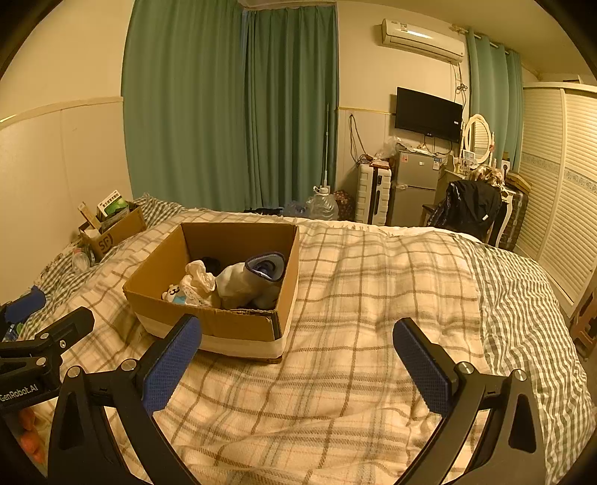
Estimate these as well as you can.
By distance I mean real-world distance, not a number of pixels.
The distance from the spot at pixel [121, 307] to the spot at pixel [317, 344] is 32.7 cm.
The spot at pixel [339, 247] is more remote from the camera than the spot at pixel [317, 344] by 18.2 cm.
Of the spot at pixel [316, 393] and the spot at pixel [377, 433], the camera is farther from the spot at pixel [316, 393].
The vector from the spot at pixel [153, 395] to the spot at pixel [316, 393] has a length of 21.3 cm.
The 3D distance between the spot at pixel [339, 247] and the spot at pixel [377, 433] comes to 35.5 cm.
